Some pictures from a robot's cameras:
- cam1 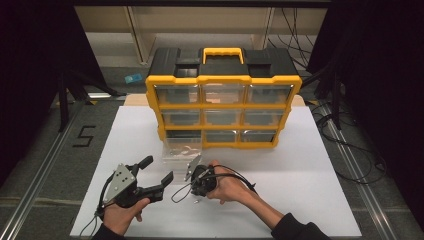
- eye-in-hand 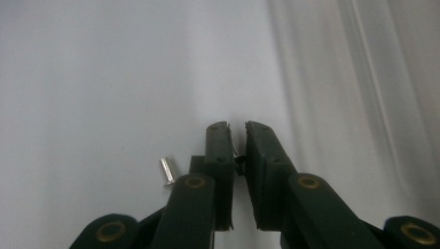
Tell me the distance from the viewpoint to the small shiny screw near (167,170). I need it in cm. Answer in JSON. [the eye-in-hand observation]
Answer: {"answer_cm": 11.1}
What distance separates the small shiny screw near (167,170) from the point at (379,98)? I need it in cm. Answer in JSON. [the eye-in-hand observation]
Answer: {"answer_cm": 10.3}
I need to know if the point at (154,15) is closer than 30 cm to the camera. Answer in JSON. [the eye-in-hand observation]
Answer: {"answer": true}
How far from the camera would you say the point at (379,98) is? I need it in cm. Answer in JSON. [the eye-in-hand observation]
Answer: {"answer_cm": 11.6}
